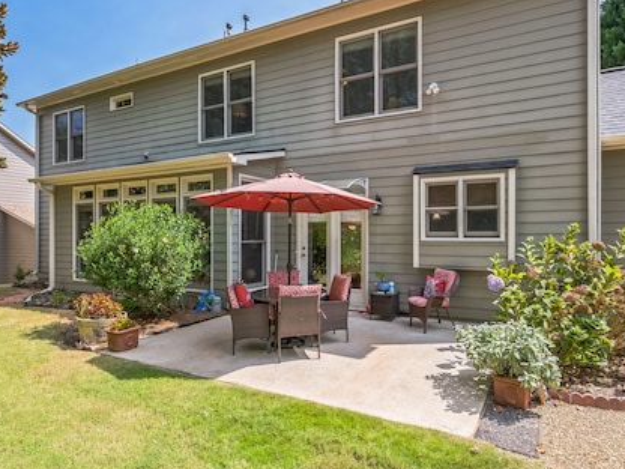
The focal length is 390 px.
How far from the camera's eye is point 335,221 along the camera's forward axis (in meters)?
7.89

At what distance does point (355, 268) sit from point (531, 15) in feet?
17.1

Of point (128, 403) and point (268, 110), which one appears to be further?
point (268, 110)

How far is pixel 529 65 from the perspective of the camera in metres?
5.75

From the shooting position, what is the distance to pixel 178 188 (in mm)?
8584

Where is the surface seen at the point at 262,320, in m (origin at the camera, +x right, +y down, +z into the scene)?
(-0.61, 1.11, 5.25)

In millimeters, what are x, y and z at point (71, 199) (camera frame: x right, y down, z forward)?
(-5969, -925, 10569)

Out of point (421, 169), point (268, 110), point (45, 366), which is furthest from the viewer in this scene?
point (268, 110)

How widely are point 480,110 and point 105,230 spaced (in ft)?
21.7

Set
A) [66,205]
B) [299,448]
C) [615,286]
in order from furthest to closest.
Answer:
[66,205] → [615,286] → [299,448]

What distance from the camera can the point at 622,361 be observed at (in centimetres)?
416

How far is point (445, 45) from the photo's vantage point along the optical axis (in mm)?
6477

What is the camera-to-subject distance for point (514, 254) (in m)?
5.85

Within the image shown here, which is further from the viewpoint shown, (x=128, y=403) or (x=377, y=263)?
(x=377, y=263)

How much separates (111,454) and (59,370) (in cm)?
240

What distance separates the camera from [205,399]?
12.9 feet

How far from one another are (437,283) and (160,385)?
163 inches

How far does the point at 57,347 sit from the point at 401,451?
17.0 feet

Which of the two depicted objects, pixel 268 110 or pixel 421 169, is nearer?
pixel 421 169

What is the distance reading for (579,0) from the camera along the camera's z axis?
209 inches

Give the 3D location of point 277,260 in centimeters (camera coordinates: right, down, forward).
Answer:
(-68, 53, 845)

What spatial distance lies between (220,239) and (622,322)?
6.52 metres

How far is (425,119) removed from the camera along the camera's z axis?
6713 mm
